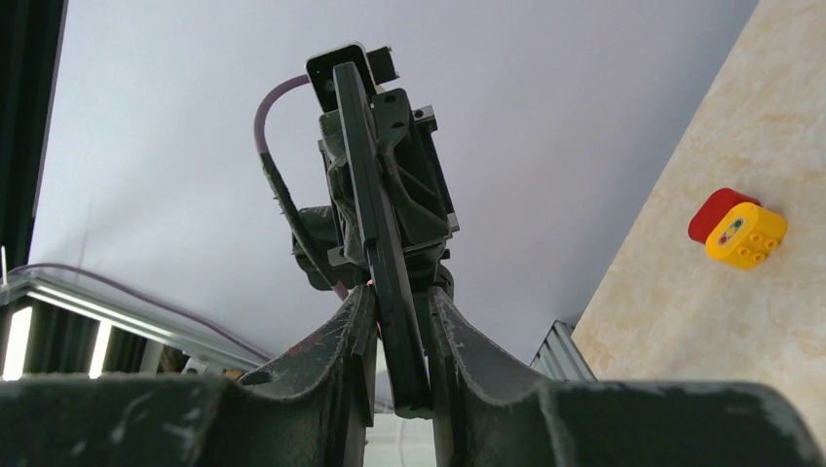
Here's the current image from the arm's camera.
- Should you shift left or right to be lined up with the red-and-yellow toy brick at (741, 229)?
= right
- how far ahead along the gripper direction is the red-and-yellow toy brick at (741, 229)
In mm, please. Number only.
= 181
